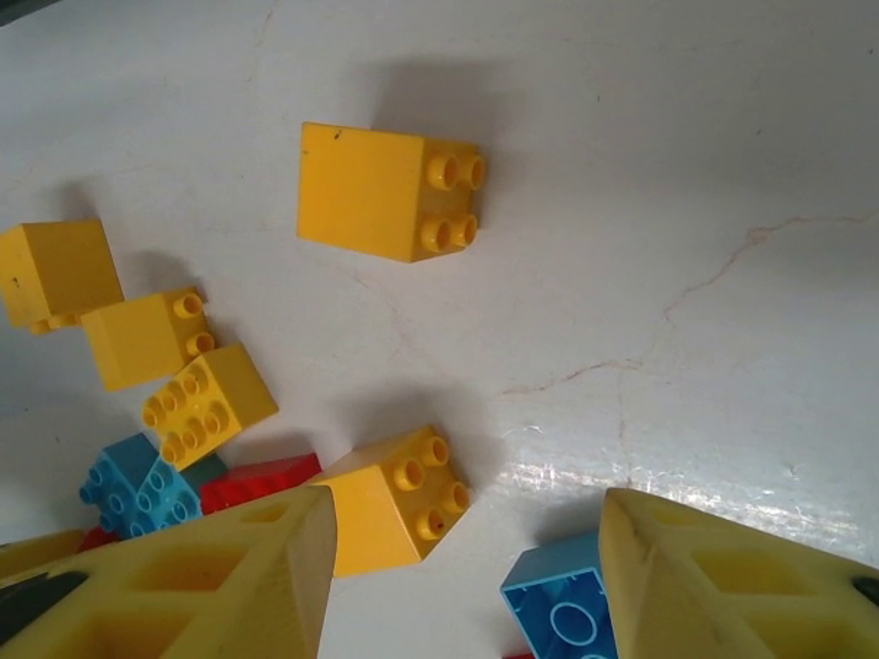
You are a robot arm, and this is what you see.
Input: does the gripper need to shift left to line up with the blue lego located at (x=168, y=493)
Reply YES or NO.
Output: YES
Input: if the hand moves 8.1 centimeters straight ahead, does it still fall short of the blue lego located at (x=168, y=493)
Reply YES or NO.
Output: YES
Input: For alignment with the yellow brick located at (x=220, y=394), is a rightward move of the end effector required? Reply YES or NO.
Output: NO
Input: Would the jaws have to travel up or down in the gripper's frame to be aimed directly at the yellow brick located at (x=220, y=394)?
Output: Down
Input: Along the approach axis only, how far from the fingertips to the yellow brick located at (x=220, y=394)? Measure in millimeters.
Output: Approx. 100 millimeters
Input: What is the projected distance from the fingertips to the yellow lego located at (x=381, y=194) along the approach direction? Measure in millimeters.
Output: Approx. 74 millimeters
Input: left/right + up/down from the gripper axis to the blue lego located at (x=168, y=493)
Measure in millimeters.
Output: Left: 123 millimeters, then down: 100 millimeters
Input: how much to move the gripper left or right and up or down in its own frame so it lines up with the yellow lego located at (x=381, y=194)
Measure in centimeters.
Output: Left: 2.2 centimeters, then up: 3.4 centimeters
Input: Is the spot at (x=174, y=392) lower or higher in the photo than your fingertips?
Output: Higher
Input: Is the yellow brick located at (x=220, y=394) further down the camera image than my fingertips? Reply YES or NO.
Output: NO
